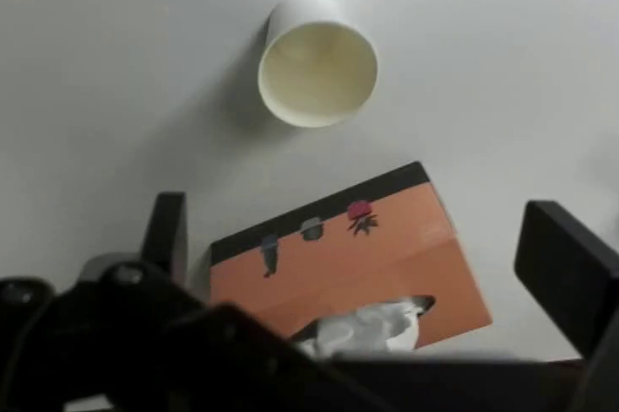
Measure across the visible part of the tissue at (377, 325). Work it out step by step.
Real span ≈ 10.7 cm
Edge pixels: (301, 333), (418, 322)
Span in the image = √((418 − 301)² + (333 − 322)²) = 118 px
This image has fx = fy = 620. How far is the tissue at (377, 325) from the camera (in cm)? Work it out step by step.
Distance from the camera = focal length × real span ÷ span in the image = 620 × 10.7 ÷ 118 = 56.2 cm
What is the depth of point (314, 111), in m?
0.482
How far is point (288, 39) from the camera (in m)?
0.545
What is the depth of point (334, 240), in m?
0.575
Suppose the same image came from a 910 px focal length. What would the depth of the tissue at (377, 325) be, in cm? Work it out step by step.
Distance from the camera = focal length × real span ÷ span in the image = 910 × 10.7 ÷ 118 = 82.5 cm
